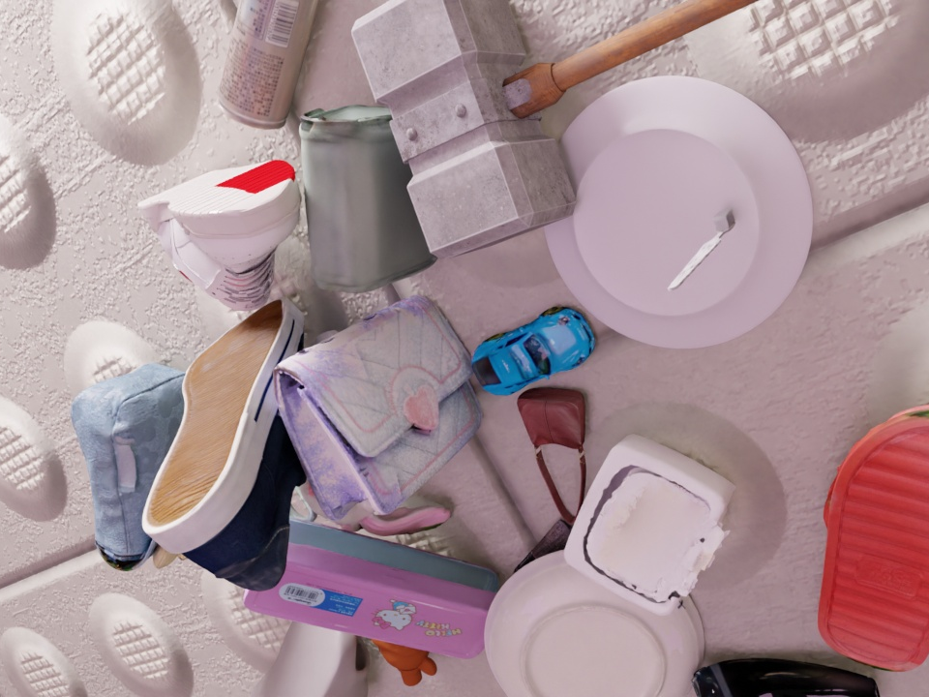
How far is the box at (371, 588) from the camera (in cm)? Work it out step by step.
Edge pixels: (245, 592), (483, 649)
Real size parallel to the image plane: about 20.7 cm
Size in pixels = sqrt((483 - 245)^2 + (649 - 592)^2) = 245 px
Focal length: about 890 px
Distance = focal length * real size / size in pixels = 890 * 20.7 / 245 = 75.2 cm
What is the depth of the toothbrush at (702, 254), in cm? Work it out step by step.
Edge pixels: (733, 212), (668, 290)
Real size parallel to the image plane: about 5.6 cm
Size in pixels = sqrt((733 - 668)^2 + (290 - 212)^2) = 102 px
Distance = focal length * real size / size in pixels = 890 * 5.6 / 102 = 48.9 cm
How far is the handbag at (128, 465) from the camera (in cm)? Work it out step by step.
Edge pixels: (136, 368), (128, 570)
Real size parallel to the image plane: about 19.4 cm
Size in pixels = sqrt((136 - 128)^2 + (570 - 368)^2) = 202 px
Distance = focal length * real size / size in pixels = 890 * 19.4 / 202 = 85.5 cm
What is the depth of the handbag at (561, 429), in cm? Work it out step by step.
Edge pixels: (569, 387), (569, 525)
Real size parallel to the image plane: about 11.0 cm
Size in pixels = 525 - 387 = 138 px
Distance = focal length * real size / size in pixels = 890 * 11.0 / 138 = 70.9 cm
